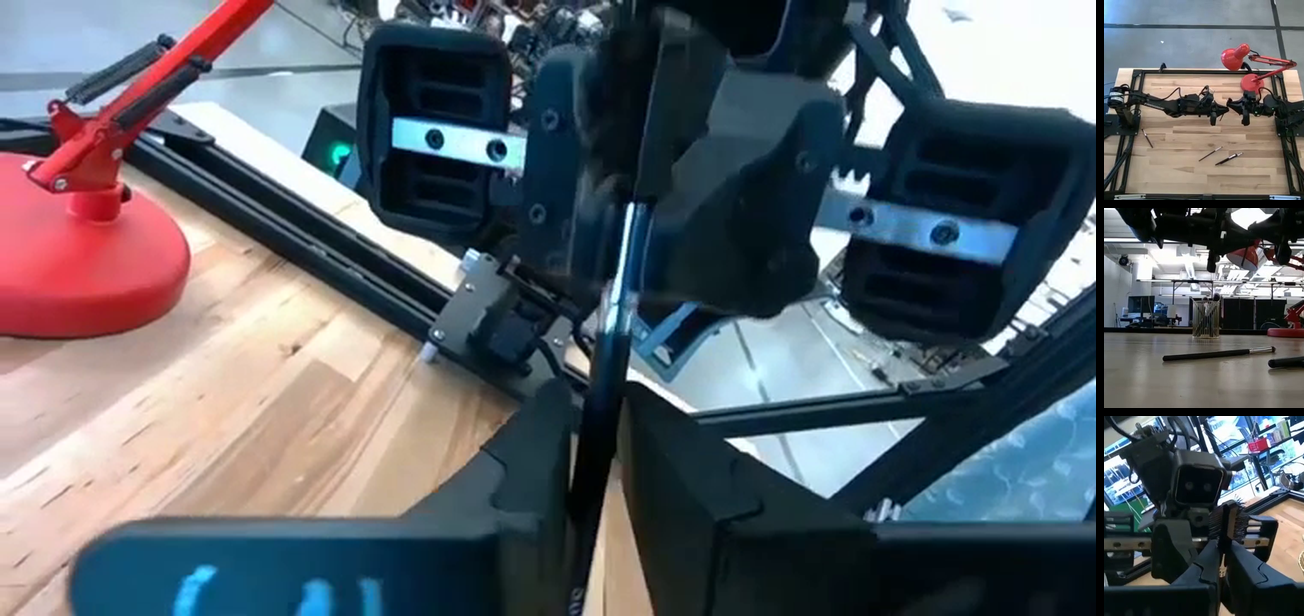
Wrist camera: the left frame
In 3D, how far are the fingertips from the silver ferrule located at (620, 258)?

1.3 in.

